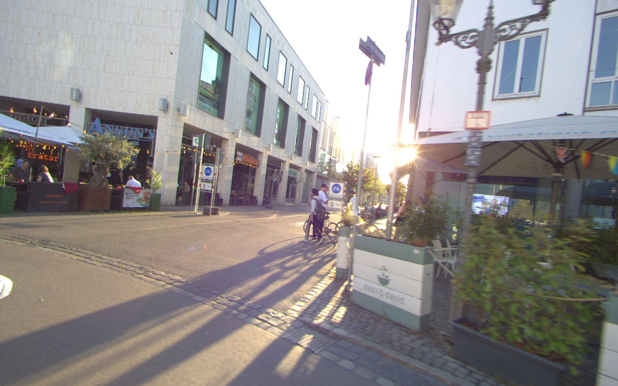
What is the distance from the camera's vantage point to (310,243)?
10.2 metres

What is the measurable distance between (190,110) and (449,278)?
1479cm

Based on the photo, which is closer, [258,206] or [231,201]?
[231,201]

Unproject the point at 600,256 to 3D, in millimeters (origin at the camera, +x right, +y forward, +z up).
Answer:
(5992, 6557, -1091)

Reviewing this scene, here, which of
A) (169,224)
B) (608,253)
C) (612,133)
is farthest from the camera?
(169,224)

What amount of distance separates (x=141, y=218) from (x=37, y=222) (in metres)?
3.04

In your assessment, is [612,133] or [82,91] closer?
[612,133]

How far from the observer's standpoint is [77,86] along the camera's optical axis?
1563 cm

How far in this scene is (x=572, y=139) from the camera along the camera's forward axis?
156 inches

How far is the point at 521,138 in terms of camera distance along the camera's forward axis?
14.8 feet

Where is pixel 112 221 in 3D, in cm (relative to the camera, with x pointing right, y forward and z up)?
(-596, 956, -57)

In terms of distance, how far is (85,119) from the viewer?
51.7 feet

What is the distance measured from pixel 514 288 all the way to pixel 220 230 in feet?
27.6

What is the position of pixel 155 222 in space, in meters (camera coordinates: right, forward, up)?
(-5.02, 10.26, -0.64)

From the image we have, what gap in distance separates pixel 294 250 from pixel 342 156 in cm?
6782

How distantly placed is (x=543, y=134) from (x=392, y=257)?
2.81m

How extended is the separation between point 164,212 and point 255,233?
5.01m

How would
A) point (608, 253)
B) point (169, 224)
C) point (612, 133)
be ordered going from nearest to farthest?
point (612, 133), point (608, 253), point (169, 224)

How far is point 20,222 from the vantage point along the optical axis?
780cm

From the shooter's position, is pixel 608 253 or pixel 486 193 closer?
pixel 608 253

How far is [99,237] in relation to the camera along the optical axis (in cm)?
706

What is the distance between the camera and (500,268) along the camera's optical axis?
3105 millimetres

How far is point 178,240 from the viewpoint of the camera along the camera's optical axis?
793cm
